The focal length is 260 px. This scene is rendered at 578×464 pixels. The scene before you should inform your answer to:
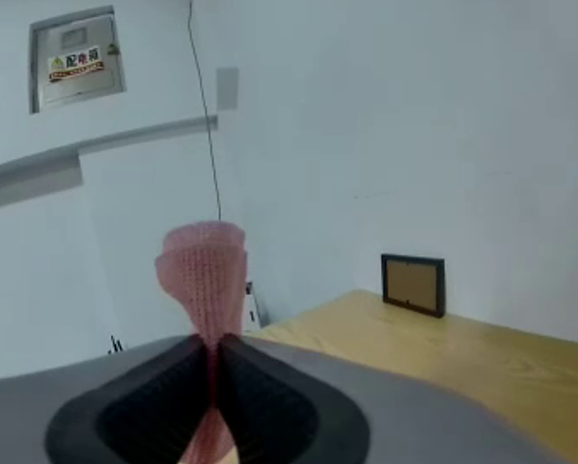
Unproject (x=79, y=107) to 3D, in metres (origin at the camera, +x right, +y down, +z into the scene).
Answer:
(-0.887, -0.554, 0.800)

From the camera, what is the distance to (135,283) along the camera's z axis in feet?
3.183

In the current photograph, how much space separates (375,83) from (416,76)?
0.098m

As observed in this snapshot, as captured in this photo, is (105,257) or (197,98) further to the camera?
(197,98)

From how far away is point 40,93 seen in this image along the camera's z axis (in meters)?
0.729

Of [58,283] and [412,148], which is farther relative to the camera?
[58,283]

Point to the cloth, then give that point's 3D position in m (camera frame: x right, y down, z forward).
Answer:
(204, 264), at (-0.036, 0.015, 0.107)

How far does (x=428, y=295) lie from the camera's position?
504mm

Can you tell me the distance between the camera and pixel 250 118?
1011 millimetres

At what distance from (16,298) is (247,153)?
1354 millimetres

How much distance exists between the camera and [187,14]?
0.997 metres

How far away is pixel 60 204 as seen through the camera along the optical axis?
890 millimetres

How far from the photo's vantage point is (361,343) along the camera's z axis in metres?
0.472

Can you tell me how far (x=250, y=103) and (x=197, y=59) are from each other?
1.343 ft

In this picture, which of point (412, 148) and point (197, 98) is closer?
point (412, 148)

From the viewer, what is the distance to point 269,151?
950 mm

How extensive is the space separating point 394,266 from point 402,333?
15.0 centimetres

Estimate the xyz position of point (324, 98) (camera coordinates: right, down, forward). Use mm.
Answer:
(103, -337, 630)
